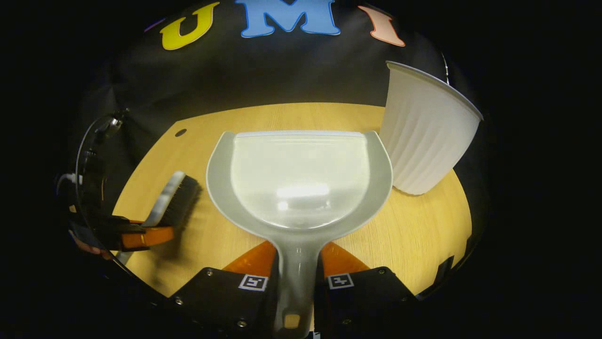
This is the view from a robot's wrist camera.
### For this image, determine the depth of the point at (394,262). Tell me briefly.
The point at (394,262) sits about 14.8 cm away.

### What's the straight distance from the point at (331,154) over to the point at (394,262)? Tell me briefly.
Around 19.9 cm.

### Tell me how far into the scene the point at (265,137) sits, measured from the camera. Tell me briefly.
It's about 19.5 cm away.

### Give me the direct distance from the point at (286,169) to the point at (301,216). Tell me briefly.
Straight line: 6.7 cm.

### What's the distance from my viewpoint to the point at (301,216)? Tell me briefly.
Roughly 16.1 cm from the viewpoint.

### Camera-to-point at (331,154) range? Tell me briefly.
Roughly 19.0 cm from the viewpoint.

### How far back from the lens is the point at (379,163)? Tell me briefly.
About 16.7 cm from the camera.

